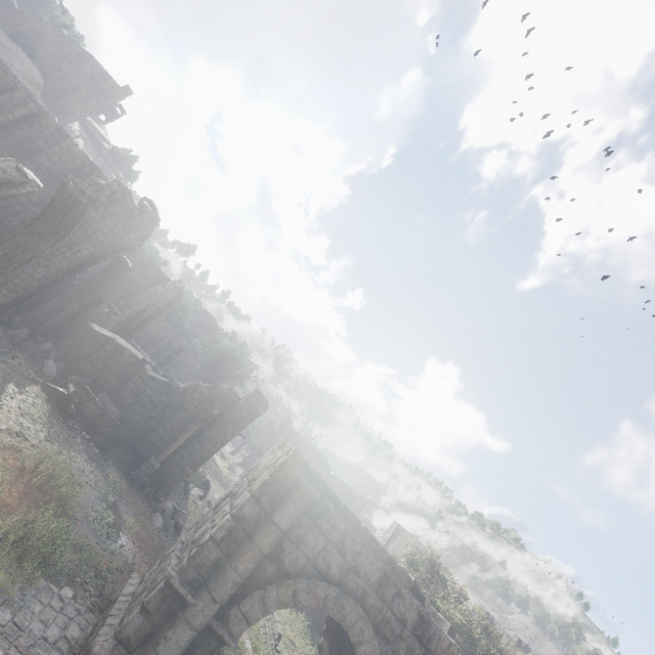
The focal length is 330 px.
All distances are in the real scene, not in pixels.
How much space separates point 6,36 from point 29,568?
193 feet

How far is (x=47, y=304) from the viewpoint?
15516 millimetres

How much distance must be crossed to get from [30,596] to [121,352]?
38.7 ft

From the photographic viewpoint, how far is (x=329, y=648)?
32.1 ft

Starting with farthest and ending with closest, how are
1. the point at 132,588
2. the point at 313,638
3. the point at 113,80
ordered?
1. the point at 113,80
2. the point at 313,638
3. the point at 132,588

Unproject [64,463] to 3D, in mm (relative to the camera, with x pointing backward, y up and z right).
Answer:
(-10195, -4221, -8172)

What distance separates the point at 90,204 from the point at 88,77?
53.1 metres

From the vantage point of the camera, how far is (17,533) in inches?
291

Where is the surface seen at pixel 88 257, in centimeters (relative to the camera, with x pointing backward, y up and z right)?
(-1333, 285, -973)

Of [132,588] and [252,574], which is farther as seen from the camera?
[132,588]

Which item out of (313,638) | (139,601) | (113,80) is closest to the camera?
(139,601)

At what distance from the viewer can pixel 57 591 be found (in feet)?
25.2

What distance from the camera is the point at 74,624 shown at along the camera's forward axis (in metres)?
7.35

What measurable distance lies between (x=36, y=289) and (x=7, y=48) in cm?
4650

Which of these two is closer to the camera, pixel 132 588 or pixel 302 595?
pixel 302 595

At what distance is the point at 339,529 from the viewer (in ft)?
28.2

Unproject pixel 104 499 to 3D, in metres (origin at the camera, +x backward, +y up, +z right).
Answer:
(-11.66, -6.14, -7.93)

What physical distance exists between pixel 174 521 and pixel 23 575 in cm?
808

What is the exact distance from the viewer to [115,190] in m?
11.1

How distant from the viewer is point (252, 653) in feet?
42.0

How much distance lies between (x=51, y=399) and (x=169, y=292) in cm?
1236

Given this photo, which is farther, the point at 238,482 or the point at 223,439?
the point at 223,439

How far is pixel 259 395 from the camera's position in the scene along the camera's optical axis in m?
18.8
